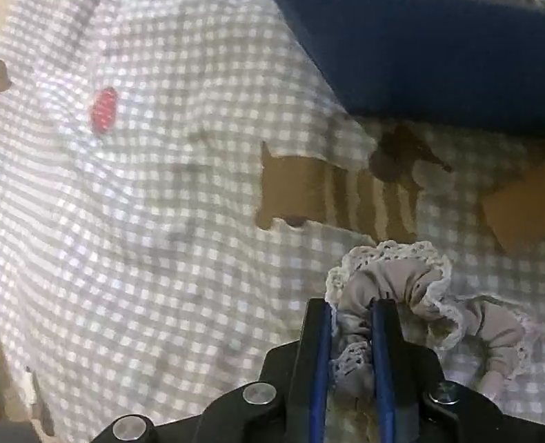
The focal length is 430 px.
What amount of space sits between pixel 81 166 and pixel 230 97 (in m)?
0.083

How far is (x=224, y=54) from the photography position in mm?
179

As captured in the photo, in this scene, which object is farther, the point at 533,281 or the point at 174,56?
the point at 174,56

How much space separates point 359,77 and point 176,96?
10.4cm

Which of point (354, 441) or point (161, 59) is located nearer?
point (354, 441)

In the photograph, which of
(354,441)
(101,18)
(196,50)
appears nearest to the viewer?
(354,441)

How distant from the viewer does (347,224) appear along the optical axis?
0.146m

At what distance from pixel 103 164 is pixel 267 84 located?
8.5 centimetres

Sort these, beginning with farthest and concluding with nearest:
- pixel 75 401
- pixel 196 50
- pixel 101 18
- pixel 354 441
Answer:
pixel 101 18 > pixel 196 50 > pixel 75 401 > pixel 354 441

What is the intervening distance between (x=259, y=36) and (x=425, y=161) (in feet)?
0.299

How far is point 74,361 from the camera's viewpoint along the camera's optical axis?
0.543 feet

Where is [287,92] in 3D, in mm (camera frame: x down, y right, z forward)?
(-51, 5, 164)

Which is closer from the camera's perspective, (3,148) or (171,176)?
(171,176)

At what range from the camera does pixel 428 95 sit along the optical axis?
0.109 meters

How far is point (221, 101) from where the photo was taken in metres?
0.175

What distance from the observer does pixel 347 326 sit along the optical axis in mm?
122

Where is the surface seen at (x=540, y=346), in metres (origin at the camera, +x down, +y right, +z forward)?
(0.044, 0.088, 0.119)

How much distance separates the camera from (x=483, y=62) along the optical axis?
7.2 centimetres

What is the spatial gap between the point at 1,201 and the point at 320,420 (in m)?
0.235

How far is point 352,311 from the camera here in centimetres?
12.4

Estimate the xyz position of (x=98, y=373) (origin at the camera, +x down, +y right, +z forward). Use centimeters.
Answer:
(6.3, -7.5, 15.9)

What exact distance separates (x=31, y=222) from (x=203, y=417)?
0.177 metres

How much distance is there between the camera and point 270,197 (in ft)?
0.513
